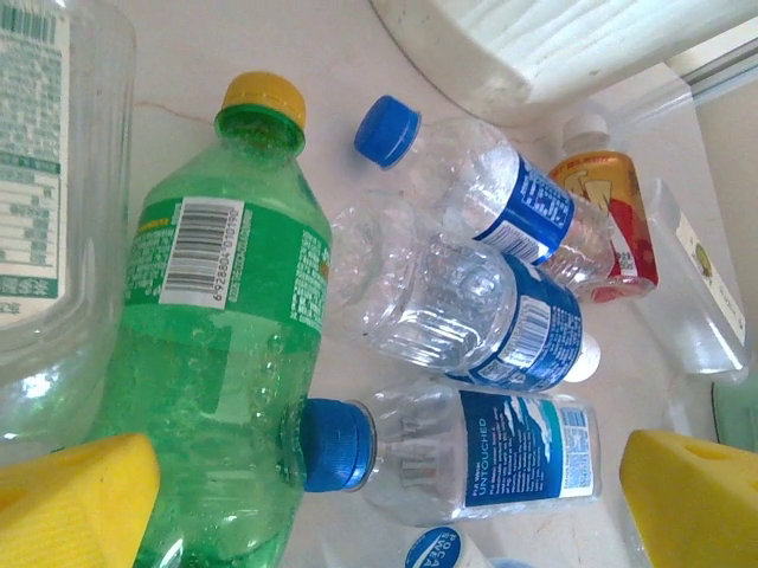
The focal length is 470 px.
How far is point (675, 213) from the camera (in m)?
0.343
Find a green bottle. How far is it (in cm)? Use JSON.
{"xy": [214, 360], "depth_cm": 11.7}
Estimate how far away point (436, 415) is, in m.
0.168
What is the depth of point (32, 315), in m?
0.095
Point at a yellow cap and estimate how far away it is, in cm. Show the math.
Position in the image: (258, 88)
Opposite edges: (230, 86), (304, 106)
Apparent size = sqrt((304 - 230)^2 + (106 - 86)^2) = 77 px
Actual size ≈ 2.7 cm
Distance = focal length * actual size / apparent size = 470 * 2.7 / 77 = 16.5 cm
